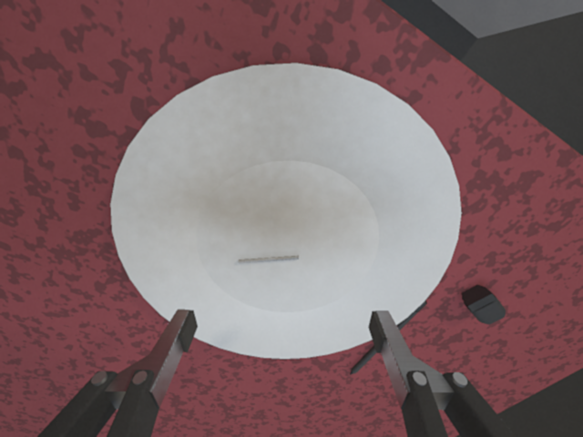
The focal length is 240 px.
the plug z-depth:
21.7 cm
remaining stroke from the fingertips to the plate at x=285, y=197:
7.8 cm
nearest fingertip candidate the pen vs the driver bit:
the driver bit
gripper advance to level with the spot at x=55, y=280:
7.9 cm
